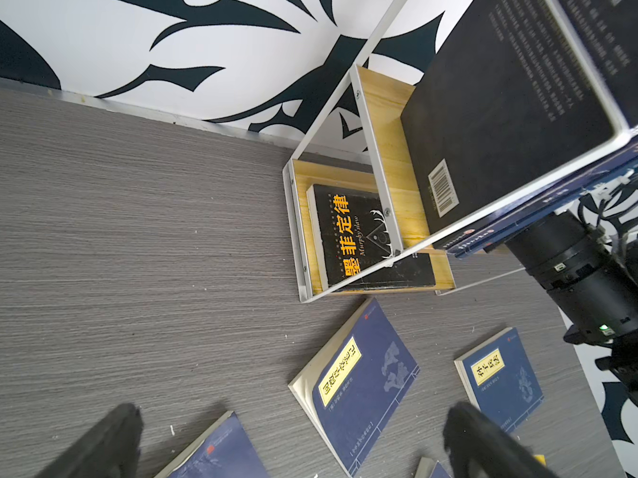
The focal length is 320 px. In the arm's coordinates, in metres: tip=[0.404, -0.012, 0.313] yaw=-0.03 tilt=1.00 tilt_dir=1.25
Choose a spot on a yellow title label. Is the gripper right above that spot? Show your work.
Yellow title label: at (351, 355)
Going straight down, the gripper lands at: (171, 418)
Gap right in the picture ≈ 0.225 m
Gap up in the picture ≈ 0.071 m
Picture right, in the arm's axes = (cos(yaw), sin(yaw)) = (cos(-0.03), sin(-0.03)) = (1.000, -0.030)
Picture up, in the arm's axes = (-sin(yaw), cos(yaw)) = (0.030, 1.000)
Move = gap right × picture right + gap up × picture up = 0.225 × (1.000, -0.030) + 0.071 × (0.030, 1.000) = (0.227, 0.064) m
Target = tip + move = (0.404, -0.012) + (0.227, 0.064) = (0.631, 0.052) m
Length of the move = √(0.227² + 0.064²) = 0.236 m
Lined up (within 0.02 m)? 0.236 ≥ 0.02, so no
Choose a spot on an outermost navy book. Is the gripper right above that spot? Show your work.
Outermost navy book: at (354, 382)
Going straight down, the gripper lands at: (171, 418)
Gap right in the picture ≈ 0.231 m
Gap up in the picture ≈ 0.039 m
Picture right, in the arm's axes = (cos(yaw), sin(yaw)) = (cos(-0.03), sin(-0.03)) = (1.000, -0.030)
Picture up, in the arm's axes = (-sin(yaw), cos(yaw)) = (0.030, 1.000)
Move = gap right × picture right + gap up × picture up = 0.231 × (1.000, -0.030) + 0.039 × (0.030, 1.000) = (0.232, 0.032) m
Target = tip + move = (0.404, -0.012) + (0.232, 0.032) = (0.636, 0.020) m
Length of the move = √(0.232² + 0.032²) = 0.234 m
Lined up (within 0.02 m)? 0.234 ≥ 0.02, so no
